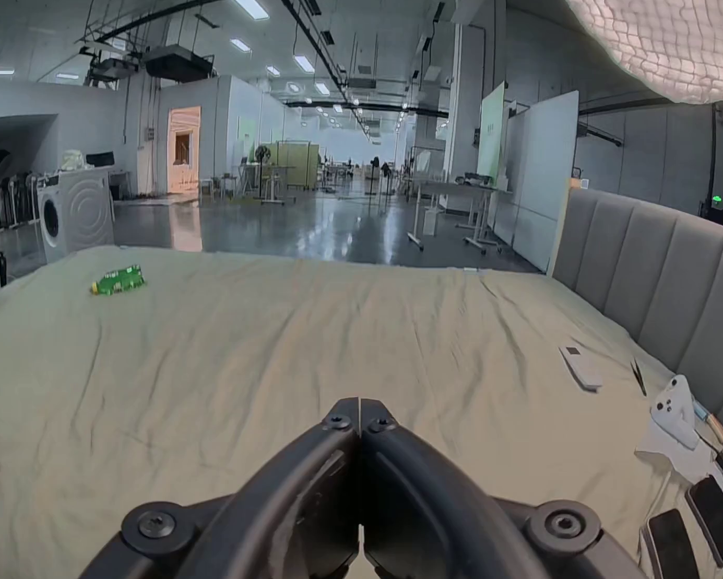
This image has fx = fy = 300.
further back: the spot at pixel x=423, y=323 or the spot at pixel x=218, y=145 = The spot at pixel x=218, y=145
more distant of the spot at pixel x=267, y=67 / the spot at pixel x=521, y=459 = The spot at pixel x=267, y=67
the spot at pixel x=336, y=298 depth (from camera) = 0.72 meters
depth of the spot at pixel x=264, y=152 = 5.66 meters
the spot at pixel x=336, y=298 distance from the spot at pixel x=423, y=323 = 0.22 meters
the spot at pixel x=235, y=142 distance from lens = 6.01 meters
